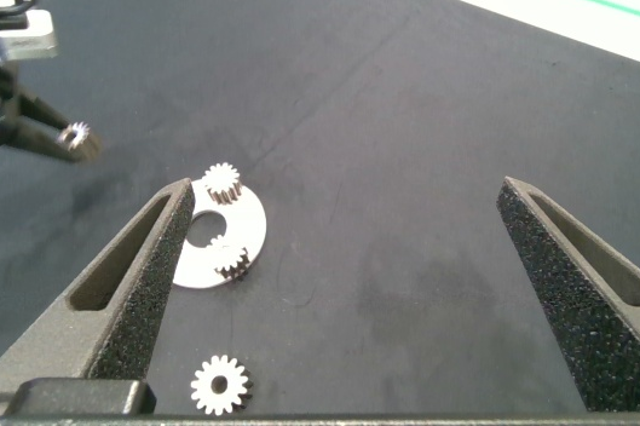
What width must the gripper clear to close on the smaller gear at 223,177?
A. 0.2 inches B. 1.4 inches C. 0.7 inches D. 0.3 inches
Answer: B
